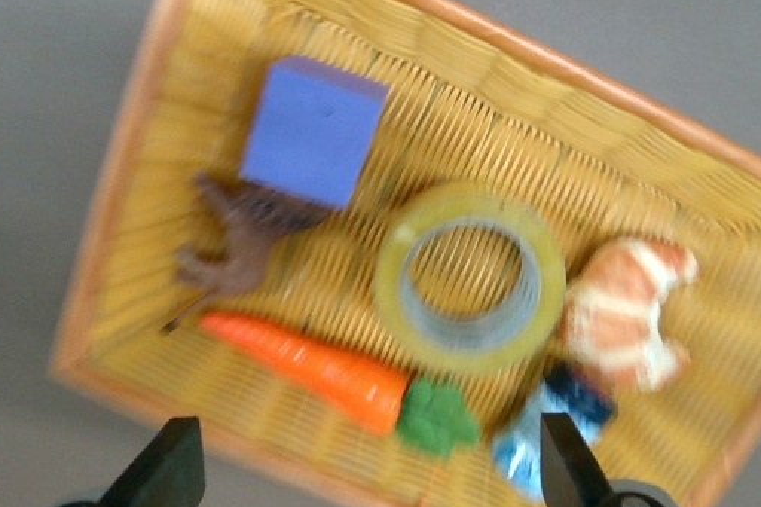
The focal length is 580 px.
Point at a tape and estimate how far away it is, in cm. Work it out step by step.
Pixel: (491, 341)
Edges: (380, 250), (560, 317)
Apparent size = sqrt((560 - 380)^2 + (317 - 250)^2) = 192 px
Actual size ≈ 11.0 cm
Distance from the camera = focal length * actual size / apparent size = 580 * 11.0 / 192 = 33.2 cm
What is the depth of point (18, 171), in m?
0.373
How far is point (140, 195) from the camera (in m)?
0.316
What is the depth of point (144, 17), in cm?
35.2
